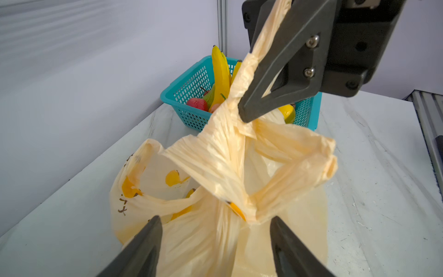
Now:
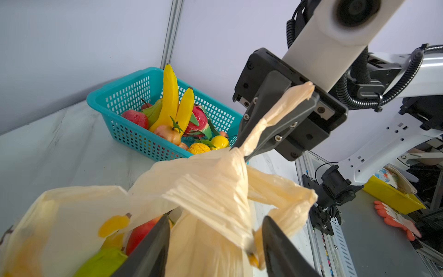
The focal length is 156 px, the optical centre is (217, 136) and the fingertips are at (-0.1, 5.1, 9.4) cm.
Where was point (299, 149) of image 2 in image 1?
[357, 73]
